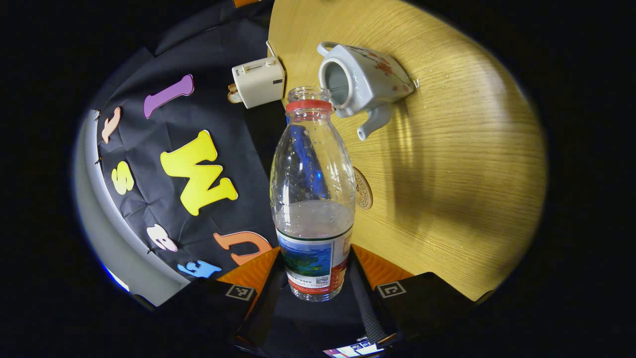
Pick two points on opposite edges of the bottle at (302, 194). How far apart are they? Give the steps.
Physical size: about 5.5 cm
Opposite edges: (270, 194), (354, 194)
Size in the image = 354 - 270 = 84 px
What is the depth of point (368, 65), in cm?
7.9
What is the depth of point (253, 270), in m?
0.090
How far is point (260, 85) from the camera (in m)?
0.329
